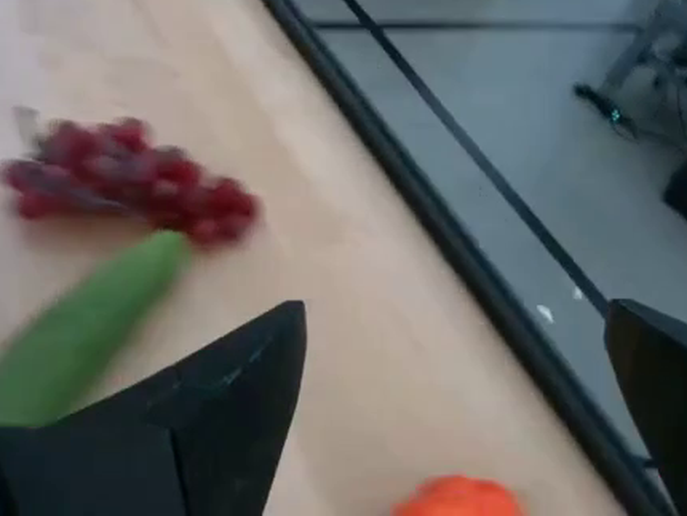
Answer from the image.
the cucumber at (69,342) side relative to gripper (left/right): left
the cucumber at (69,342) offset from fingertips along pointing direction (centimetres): 10
